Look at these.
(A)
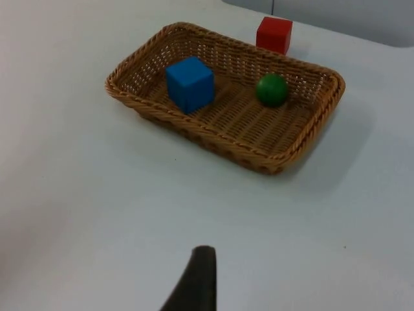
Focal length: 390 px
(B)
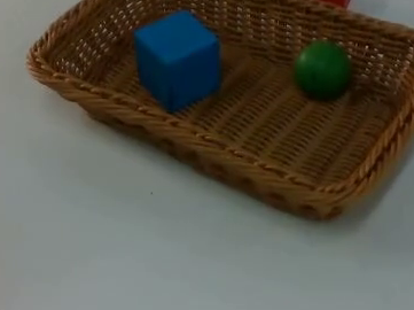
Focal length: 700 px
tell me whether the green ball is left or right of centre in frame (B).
right

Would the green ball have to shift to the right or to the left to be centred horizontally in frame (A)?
left

